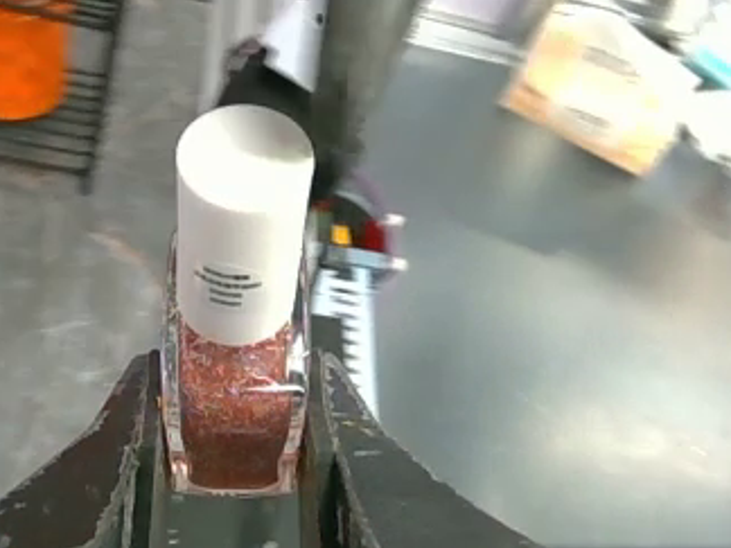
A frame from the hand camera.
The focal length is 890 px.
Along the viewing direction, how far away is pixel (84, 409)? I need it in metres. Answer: Approximately 0.494 metres.
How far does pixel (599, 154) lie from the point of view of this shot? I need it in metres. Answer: Approximately 0.801 metres.
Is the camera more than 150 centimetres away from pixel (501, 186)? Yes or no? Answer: No.
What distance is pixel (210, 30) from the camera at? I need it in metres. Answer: Approximately 0.734 metres.
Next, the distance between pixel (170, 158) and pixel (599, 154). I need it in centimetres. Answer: Approximately 38.3 centimetres.
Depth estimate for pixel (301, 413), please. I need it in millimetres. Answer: Approximately 123 millimetres.
